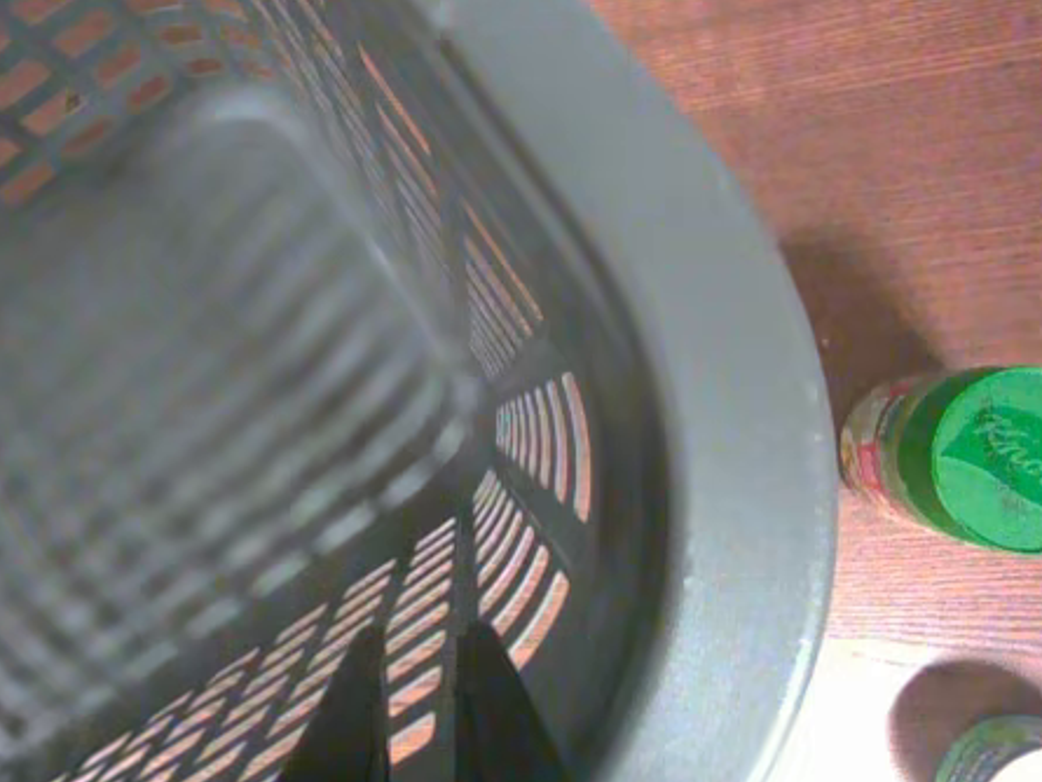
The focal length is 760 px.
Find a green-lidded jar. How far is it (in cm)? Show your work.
Location: (989, 455)
Endpoints: (988, 368), (988, 546)
Span in the image = 546 − 368 = 178 px
Real span ≈ 6.2 cm
Distance from the camera = focal length × real span / span in the image = 760 × 6.2 / 178 = 26.5 cm
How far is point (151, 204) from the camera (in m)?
0.360
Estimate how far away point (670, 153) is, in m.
0.086
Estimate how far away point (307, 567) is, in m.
0.348
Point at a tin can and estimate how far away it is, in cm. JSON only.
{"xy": [1019, 762], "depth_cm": 30.5}
